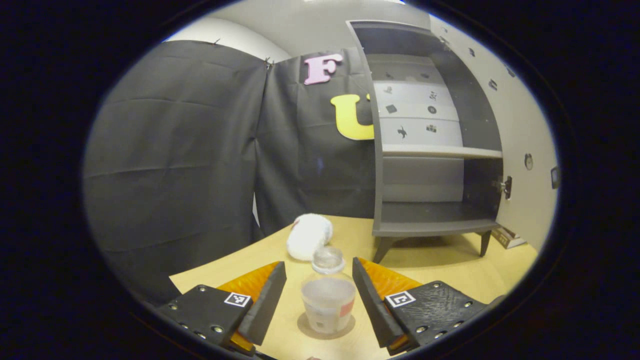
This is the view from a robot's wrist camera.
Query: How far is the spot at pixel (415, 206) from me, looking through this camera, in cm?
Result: 49.0
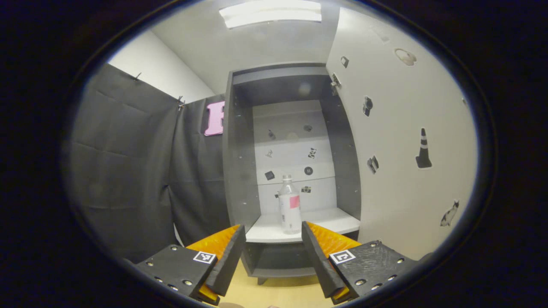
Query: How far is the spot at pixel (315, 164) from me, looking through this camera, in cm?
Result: 62.1
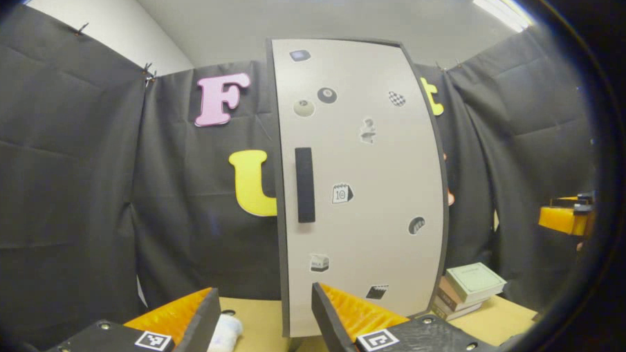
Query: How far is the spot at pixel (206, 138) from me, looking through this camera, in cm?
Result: 96.7
